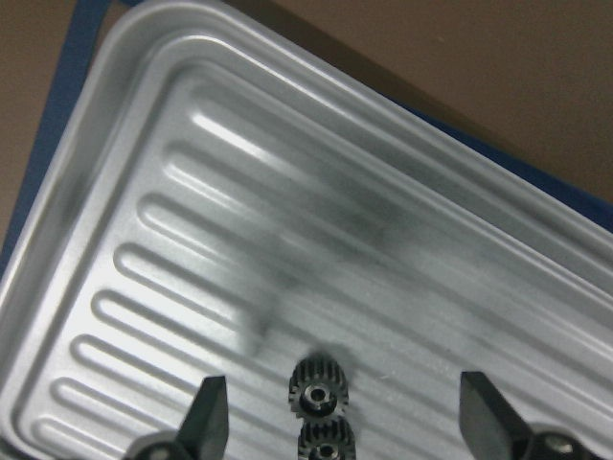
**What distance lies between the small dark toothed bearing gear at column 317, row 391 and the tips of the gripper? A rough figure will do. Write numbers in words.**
Nine millimetres

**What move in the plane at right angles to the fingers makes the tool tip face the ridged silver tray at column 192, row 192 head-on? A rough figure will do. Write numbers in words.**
Left: fifty-two millimetres / up: seventy-one millimetres

